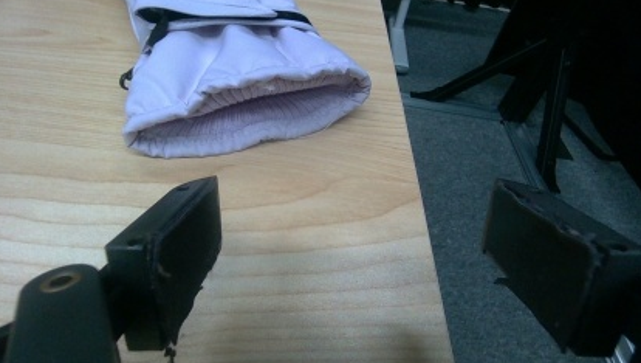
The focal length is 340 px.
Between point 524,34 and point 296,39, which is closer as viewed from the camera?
point 296,39

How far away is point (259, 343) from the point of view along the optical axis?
0.108 m

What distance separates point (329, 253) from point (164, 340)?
0.075m

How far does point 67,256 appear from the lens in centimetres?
11.9

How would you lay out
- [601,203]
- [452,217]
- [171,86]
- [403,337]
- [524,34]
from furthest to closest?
[524,34], [601,203], [452,217], [171,86], [403,337]

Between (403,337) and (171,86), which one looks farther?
(171,86)

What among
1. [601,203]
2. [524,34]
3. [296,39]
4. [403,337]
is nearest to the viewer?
[403,337]

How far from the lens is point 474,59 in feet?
5.064

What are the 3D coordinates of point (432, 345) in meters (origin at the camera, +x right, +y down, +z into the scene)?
(0.038, 0.056, 0.114)

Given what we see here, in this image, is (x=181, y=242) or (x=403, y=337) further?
(x=403, y=337)

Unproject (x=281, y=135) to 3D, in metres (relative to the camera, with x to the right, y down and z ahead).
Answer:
(-0.020, -0.023, 0.169)

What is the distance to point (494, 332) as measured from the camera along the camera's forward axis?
738 millimetres

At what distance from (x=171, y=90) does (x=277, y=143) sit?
5.4cm

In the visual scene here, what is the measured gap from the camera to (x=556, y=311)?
6.9 cm

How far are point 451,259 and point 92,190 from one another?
846 mm

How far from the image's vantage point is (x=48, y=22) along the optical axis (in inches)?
8.58

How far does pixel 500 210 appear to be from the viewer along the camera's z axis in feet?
0.283

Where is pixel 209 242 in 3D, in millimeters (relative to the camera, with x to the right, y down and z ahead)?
(-28, 16, 86)

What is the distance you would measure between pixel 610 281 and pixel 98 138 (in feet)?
0.620

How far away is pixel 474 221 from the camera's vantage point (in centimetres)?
93.2

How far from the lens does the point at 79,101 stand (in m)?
0.172

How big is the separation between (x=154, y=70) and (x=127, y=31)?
4.18 inches

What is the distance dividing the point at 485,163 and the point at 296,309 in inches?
44.20
